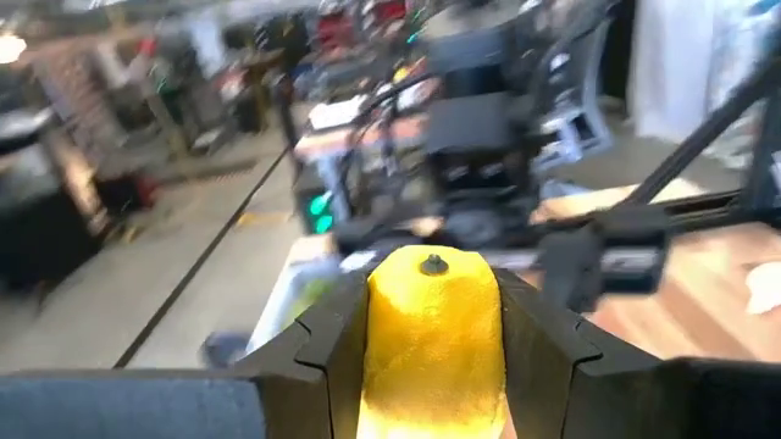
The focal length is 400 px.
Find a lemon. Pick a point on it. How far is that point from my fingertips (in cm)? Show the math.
Where the fingertips would meet: pixel (429, 292), depth ≈ 11.0 cm
Lemon: pixel (435, 353), depth ≈ 8.4 cm
Ahead = object depth − fingertip depth = 8.4 − 11.0 = -2.6 cm
Right of the fingertips ≈ -0.1 cm
Down from the fingertips ≈ 0.9 cm
Distance = √(ahead² + right² + down²) = √((-2.6)² + (-0.1)² + 0.9²) = 2.8 cm
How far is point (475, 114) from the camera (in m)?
0.201
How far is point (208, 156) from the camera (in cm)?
534.8
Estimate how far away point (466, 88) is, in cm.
23.3
